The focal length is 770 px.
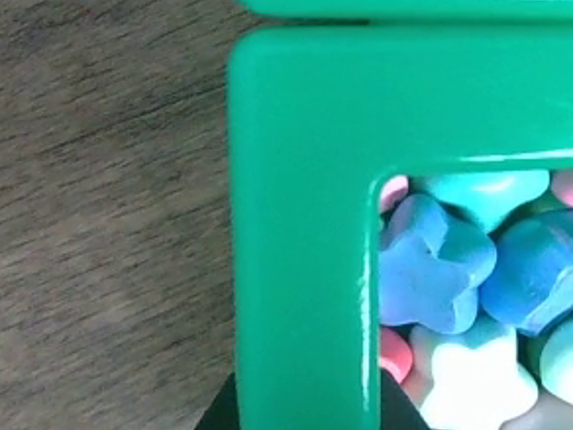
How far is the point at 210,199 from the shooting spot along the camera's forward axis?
132 millimetres

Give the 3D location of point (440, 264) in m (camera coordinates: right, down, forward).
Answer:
(0.024, 0.007, 0.120)

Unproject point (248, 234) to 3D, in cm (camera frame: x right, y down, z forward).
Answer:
(-0.3, 0.1, 5.3)

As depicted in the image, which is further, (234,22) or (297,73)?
(234,22)

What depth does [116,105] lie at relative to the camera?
4.95 inches

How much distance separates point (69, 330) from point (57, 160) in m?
0.029

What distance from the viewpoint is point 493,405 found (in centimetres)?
12.9

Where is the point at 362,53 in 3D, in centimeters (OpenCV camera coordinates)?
(0.5, -1.1, 5.0)

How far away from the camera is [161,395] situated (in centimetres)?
13.8

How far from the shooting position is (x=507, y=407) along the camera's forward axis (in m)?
0.130

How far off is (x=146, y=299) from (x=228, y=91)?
0.088 meters

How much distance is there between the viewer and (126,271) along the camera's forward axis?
132 millimetres

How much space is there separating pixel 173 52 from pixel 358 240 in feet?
0.265

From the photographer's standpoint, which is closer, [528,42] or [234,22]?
[528,42]

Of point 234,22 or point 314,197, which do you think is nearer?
point 314,197

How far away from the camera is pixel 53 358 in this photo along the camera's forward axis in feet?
0.439

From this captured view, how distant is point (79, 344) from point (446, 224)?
2.55 inches

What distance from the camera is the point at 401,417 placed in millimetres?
79

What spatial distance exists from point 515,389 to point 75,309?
0.074 m

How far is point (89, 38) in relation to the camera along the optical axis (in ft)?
0.402

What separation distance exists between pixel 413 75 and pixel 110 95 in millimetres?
84
